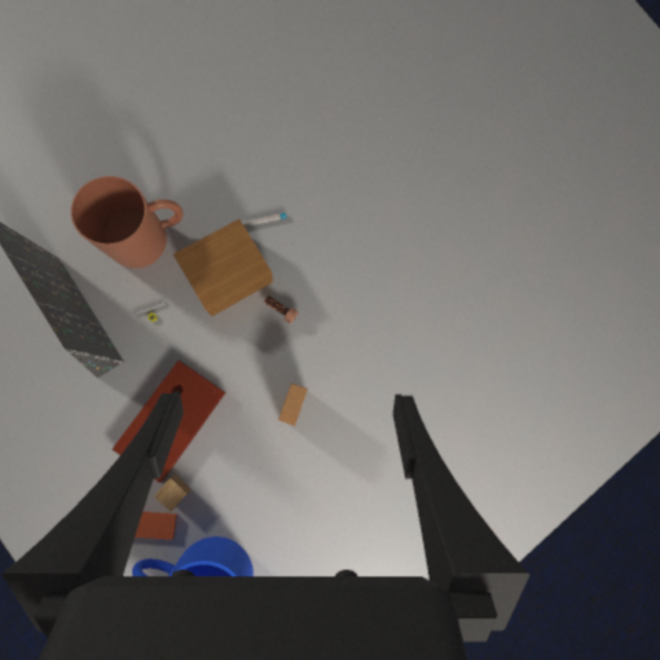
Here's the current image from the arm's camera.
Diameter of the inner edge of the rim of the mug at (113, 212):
0.074 metres
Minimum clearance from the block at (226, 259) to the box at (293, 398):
0.122 metres
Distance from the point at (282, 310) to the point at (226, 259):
0.090 metres
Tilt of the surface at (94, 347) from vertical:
0 degrees
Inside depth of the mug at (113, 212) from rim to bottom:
0.082 metres
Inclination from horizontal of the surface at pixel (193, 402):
0 degrees
